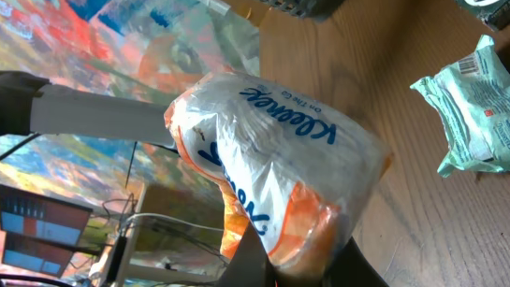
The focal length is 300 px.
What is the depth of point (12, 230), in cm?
149.4
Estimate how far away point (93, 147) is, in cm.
142.8
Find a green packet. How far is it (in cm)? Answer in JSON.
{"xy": [498, 141], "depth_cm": 22.0}
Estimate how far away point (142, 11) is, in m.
0.945
